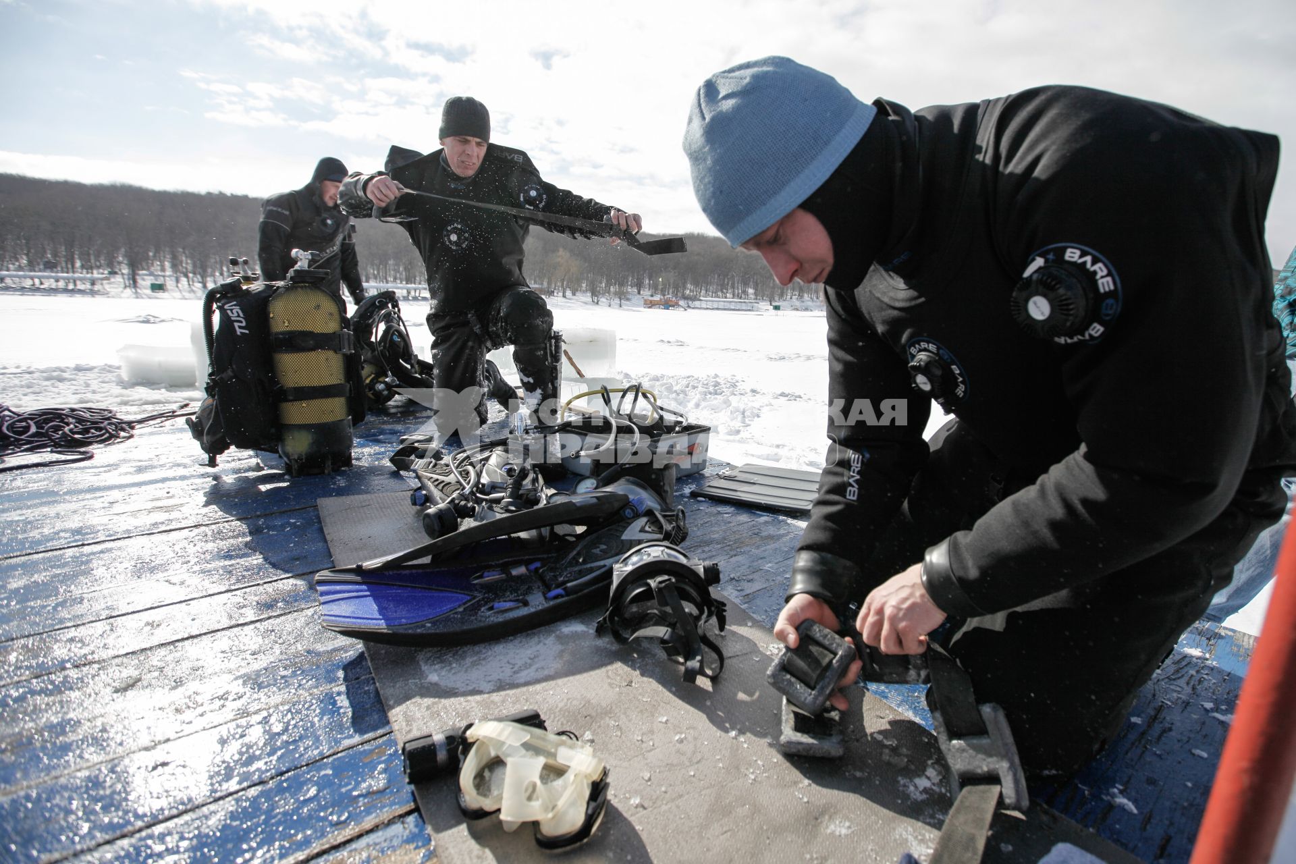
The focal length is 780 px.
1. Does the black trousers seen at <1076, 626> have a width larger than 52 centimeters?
no
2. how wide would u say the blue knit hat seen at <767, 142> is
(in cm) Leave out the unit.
21.6
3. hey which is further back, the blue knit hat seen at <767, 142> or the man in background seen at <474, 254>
man in background
